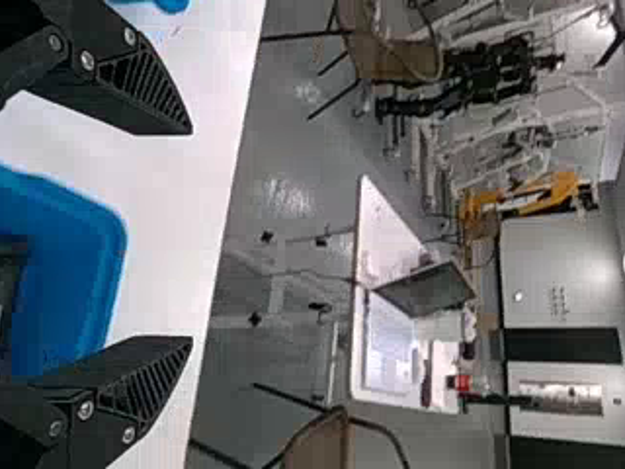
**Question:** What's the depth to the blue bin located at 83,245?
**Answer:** About 33.8 cm

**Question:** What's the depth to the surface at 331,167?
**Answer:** About 265.9 cm

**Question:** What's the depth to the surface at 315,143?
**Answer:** About 252.1 cm

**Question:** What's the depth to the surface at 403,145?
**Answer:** About 401.8 cm

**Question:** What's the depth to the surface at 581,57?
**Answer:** About 441.7 cm

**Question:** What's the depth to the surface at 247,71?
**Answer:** About 63.7 cm

